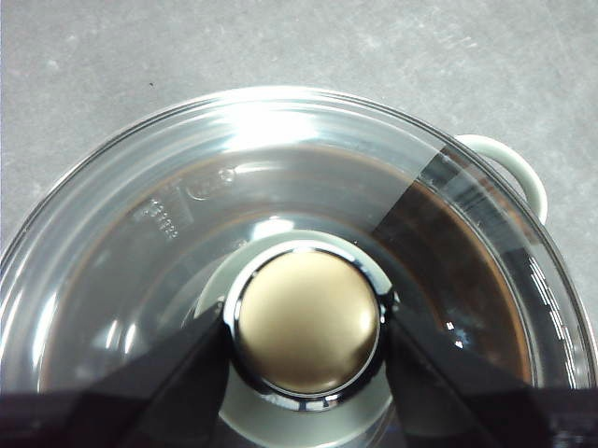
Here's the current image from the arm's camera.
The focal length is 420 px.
[request] Depth comparison between pixel (x=57, y=303) and pixel (x=365, y=217): which is farther?
[reply] Pixel (x=365, y=217)
[request] Order pixel (x=456, y=151) and pixel (x=478, y=424) by distance to the camera: which is closest?
[reply] Pixel (x=478, y=424)
[request] Relative to the camera, is pixel (x=448, y=162) nearer than pixel (x=280, y=427)? Write 1 for yes and 0 for no.
[reply] 0
[request] Estimate how far from the lens pixel (x=206, y=310) is. Use centimeters.
[reply] 12.0 centimetres
